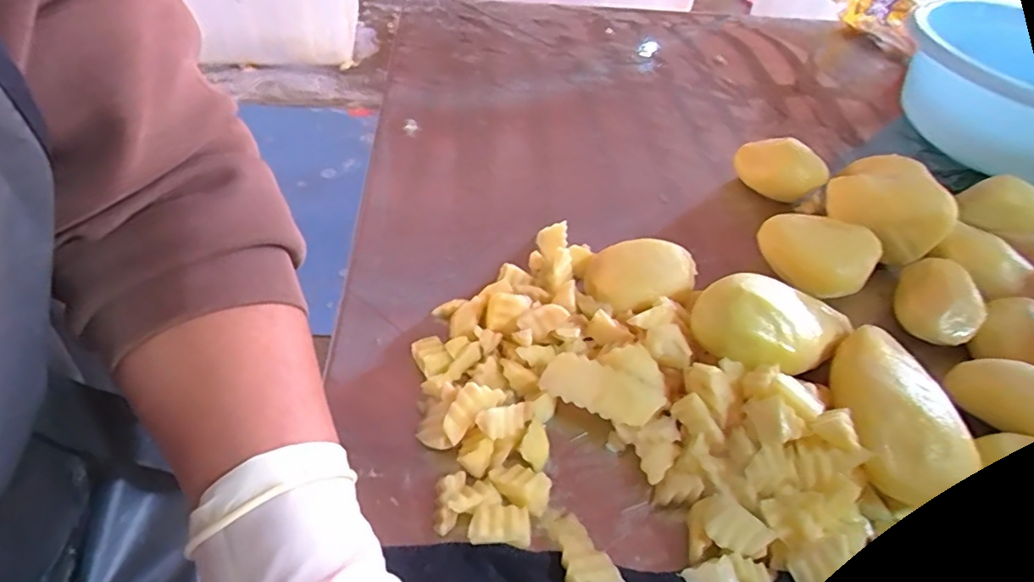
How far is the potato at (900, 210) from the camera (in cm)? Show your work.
Opposite edges: (849, 164), (933, 248)
Real size ~ 9.2 cm
Size in pixels = sqrt((933 - 849)**2 + (248 - 164)**2) = 119 px
Focal length ~ 590 px
Distance = focal length * real size / size in pixels = 590 * 9.2 / 119 = 45.6 cm
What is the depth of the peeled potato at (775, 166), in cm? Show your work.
Opposite edges: (734, 169), (828, 169)
Real size ~ 8.2 cm
Size in pixels = 828 - 734 = 94 px
Distance = focal length * real size / size in pixels = 590 * 8.2 / 94 = 51.5 cm
